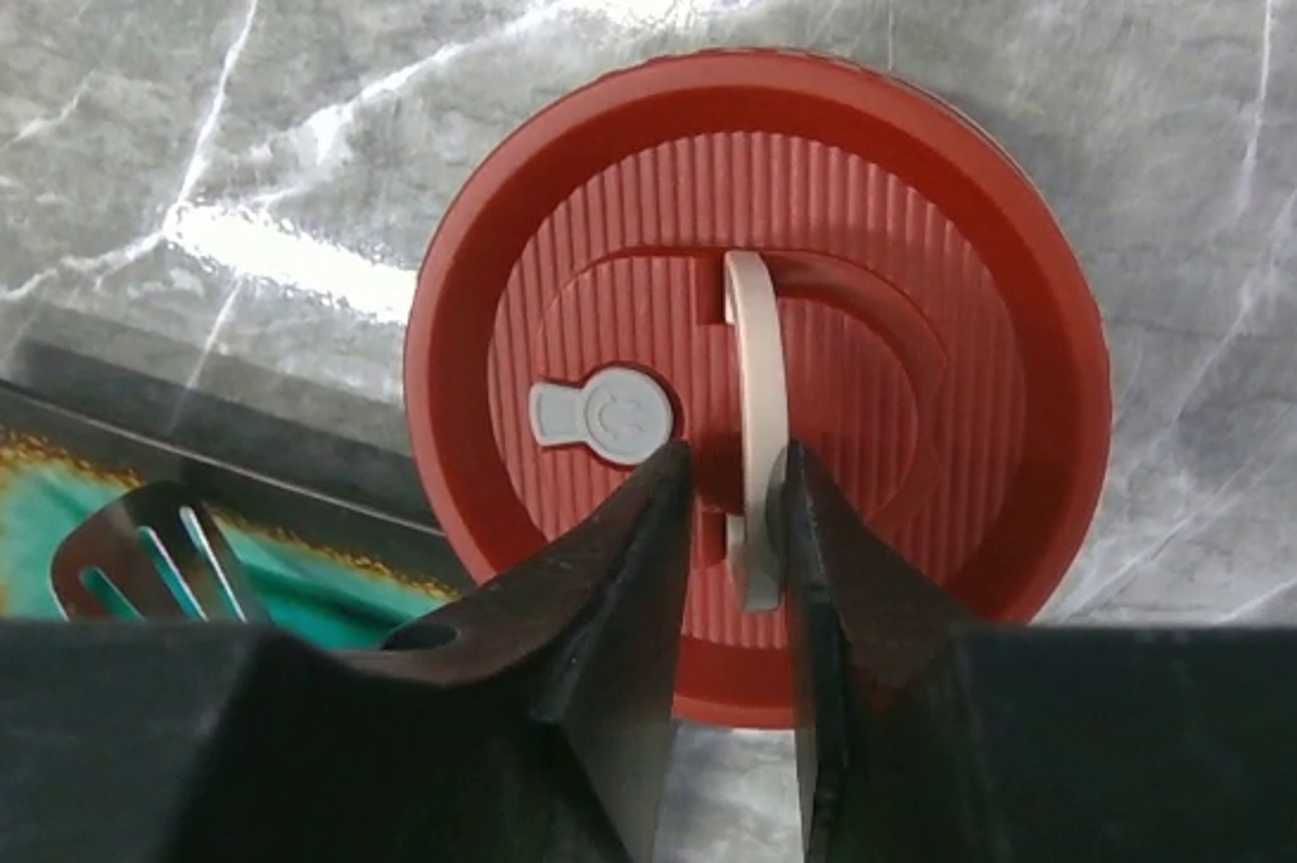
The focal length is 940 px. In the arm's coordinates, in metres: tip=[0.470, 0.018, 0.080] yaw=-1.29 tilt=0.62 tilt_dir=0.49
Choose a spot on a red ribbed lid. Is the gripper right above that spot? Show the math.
Red ribbed lid: pixel (940, 261)
Spot straight below the gripper: (733, 466)
Error right in the image ~ 0.031 m
Error up in the image ~ 0.032 m
Image right, in the arm's axes = (cos(yaw), sin(yaw)) = (cos(-1.29), sin(-1.29)) = (0.277, -0.961)
Image up, in the arm's axes = (-sin(yaw), cos(yaw)) = (0.961, 0.277)
Move = error right * image right + error up * image up = 0.031 * (0.277, -0.961) + 0.032 * (0.961, 0.277) = (0.039, -0.021) m
New position = tip + move = (0.470, 0.018) + (0.039, -0.021) = (0.509, -0.003) m
Length of the move = sqrt(0.039**2 + (-0.021)**2) = 0.044 m
Lined up (within 0.02 m)? 0.044 >= 0.02, so no
